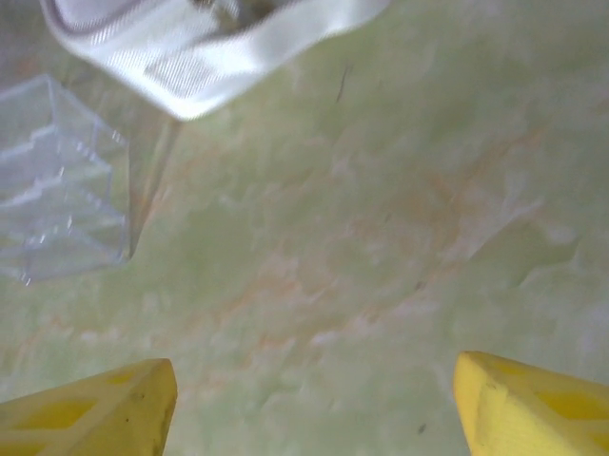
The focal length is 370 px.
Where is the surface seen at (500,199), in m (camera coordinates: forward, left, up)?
(0.192, -0.101, 0.015)

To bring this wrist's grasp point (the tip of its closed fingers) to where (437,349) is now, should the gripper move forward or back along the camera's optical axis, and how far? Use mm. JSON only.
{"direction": "forward", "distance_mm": 97}

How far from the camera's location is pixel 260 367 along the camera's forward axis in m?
0.220

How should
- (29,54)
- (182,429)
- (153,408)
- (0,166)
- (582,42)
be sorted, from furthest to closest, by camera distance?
(29,54), (0,166), (182,429), (582,42), (153,408)

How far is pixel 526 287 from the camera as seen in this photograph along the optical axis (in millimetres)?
182

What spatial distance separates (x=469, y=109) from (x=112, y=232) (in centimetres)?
25.5

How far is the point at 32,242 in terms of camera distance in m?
0.299

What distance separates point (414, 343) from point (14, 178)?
28.0cm

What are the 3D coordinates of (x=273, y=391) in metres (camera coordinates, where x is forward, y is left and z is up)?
(0.215, 0.020, -0.095)

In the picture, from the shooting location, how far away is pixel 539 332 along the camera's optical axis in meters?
0.177

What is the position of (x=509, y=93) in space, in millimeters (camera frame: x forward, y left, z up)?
(200, -110, 74)

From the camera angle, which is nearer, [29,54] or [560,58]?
[560,58]

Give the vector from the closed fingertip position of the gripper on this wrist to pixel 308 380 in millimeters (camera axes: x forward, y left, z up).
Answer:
(116, 1, -50)

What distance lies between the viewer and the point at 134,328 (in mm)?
255

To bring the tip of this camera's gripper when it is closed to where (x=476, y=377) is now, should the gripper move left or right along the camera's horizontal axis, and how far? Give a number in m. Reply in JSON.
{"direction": "right", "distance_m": 0.036}

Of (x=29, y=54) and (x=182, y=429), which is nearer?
(x=182, y=429)

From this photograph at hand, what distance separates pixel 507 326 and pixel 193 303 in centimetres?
18.4

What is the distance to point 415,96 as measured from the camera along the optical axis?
21.7 cm

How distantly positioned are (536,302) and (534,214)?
44 mm

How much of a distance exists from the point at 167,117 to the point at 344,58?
0.452 ft

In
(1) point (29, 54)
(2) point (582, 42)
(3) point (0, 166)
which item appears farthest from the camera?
(1) point (29, 54)

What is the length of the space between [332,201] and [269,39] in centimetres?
9.7

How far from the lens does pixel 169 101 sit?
243mm

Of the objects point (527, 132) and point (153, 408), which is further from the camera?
point (527, 132)

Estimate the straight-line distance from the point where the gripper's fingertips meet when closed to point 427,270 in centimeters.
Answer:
12.4

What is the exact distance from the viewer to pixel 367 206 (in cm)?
21.5

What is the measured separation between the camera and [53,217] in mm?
285
